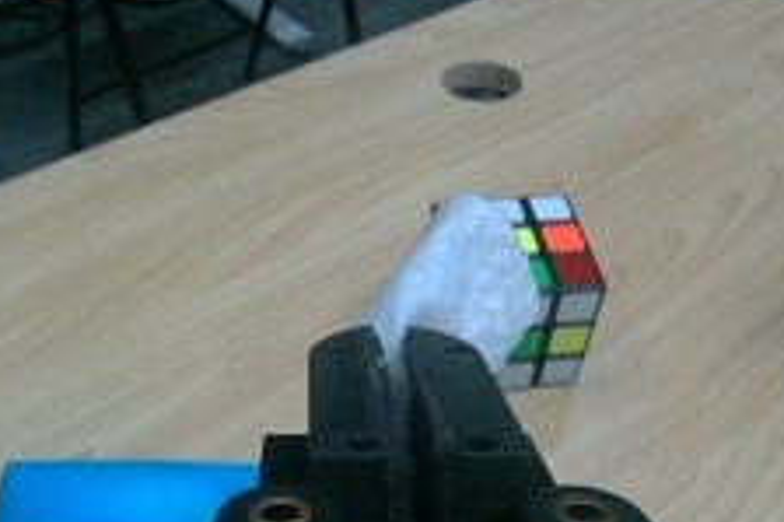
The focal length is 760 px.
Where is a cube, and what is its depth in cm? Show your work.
Pixel: (547, 359)
Edges: (548, 197), (552, 383)
Apparent size = √((552 − 548)² + (383 − 197)²) = 186 px
Actual size ≈ 7.4 cm
Depth = focal length × actual size / apparent size = 760 × 7.4 / 186 = 30.2 cm
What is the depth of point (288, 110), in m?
0.461
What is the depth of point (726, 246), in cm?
36.8
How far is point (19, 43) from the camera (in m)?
1.750
